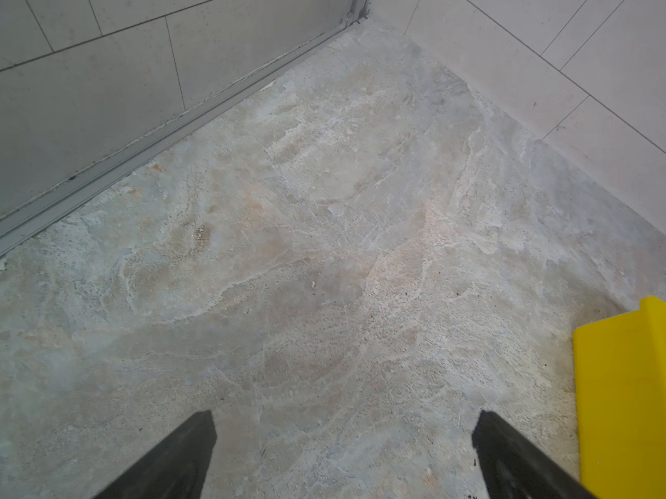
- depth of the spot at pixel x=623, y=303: 32 cm
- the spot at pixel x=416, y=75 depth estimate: 41 cm
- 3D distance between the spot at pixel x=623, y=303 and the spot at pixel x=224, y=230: 46 cm
